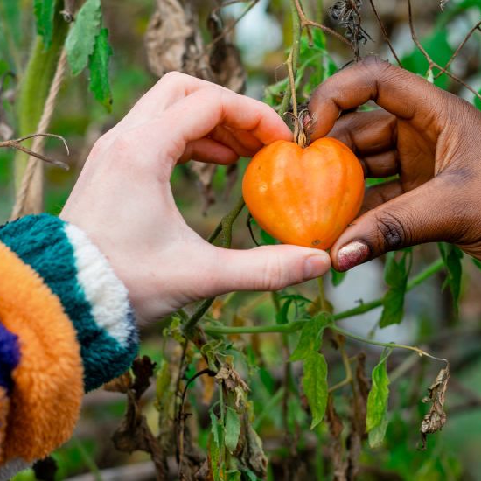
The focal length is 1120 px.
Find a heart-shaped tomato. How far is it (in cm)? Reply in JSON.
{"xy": [305, 191], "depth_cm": 60.3}
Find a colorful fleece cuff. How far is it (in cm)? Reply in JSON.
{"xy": [34, 333], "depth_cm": 52.5}
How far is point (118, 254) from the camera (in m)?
0.567
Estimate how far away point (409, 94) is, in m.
0.646
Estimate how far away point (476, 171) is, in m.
0.632
